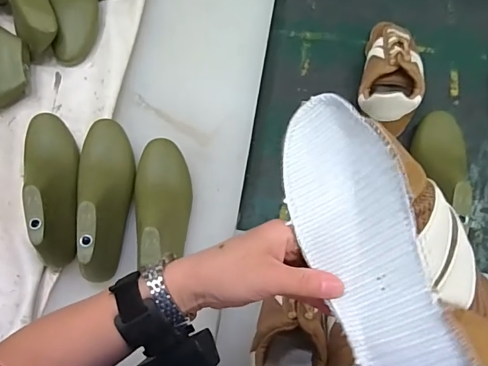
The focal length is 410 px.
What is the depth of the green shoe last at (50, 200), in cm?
59.1
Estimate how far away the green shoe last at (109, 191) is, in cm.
58.1
